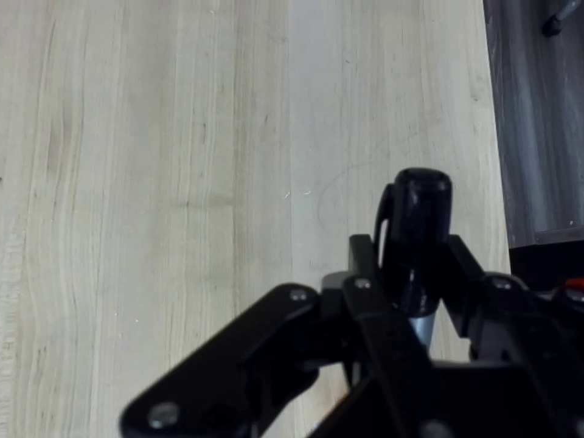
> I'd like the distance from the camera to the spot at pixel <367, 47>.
Looks like 14.9 inches.
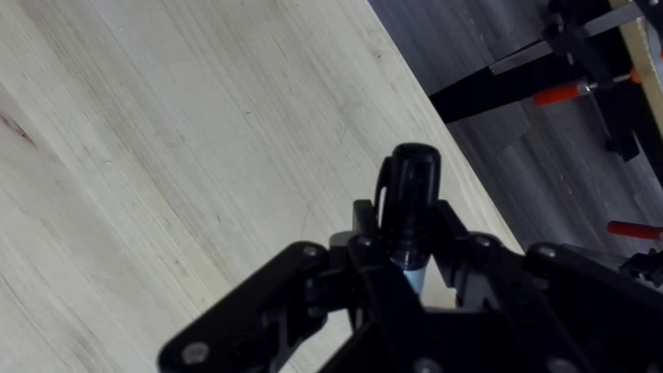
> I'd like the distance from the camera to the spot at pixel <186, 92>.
Looks like 12.0 inches.
